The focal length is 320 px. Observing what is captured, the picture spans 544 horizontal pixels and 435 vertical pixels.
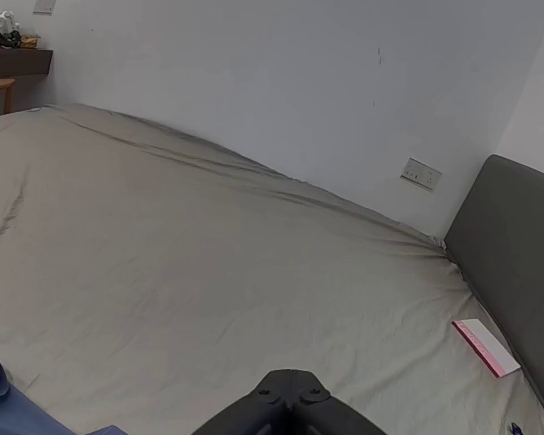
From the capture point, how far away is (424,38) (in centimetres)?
113.6

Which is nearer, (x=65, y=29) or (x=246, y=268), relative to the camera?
(x=246, y=268)

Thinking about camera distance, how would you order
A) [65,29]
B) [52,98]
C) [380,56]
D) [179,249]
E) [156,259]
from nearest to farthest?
[156,259], [179,249], [380,56], [65,29], [52,98]

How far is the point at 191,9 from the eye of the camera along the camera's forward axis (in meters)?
1.226

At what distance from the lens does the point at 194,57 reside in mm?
1304

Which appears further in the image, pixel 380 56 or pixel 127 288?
pixel 380 56

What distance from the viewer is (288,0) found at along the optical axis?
1.167 m

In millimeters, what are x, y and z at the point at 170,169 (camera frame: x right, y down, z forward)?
(-340, -163, 1037)

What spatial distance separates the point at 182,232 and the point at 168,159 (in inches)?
19.23

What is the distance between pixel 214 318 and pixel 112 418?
244 mm

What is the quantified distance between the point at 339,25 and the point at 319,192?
0.735m

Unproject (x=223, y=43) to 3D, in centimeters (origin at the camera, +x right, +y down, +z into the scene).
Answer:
(-22.2, -76.4, 126.9)

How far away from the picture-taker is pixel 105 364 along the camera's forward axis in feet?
1.177

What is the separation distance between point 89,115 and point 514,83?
1956 mm

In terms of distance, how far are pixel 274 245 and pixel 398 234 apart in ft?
2.274

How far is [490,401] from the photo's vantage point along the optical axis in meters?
0.494

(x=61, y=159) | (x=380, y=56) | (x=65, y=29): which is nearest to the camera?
(x=61, y=159)

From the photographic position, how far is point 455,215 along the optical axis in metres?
1.376

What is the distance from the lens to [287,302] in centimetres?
62.1

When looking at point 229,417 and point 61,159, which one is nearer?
point 229,417

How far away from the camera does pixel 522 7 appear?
3.181 feet

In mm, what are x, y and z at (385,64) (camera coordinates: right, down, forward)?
(467, -659, 1207)

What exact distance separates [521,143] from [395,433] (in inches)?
50.65
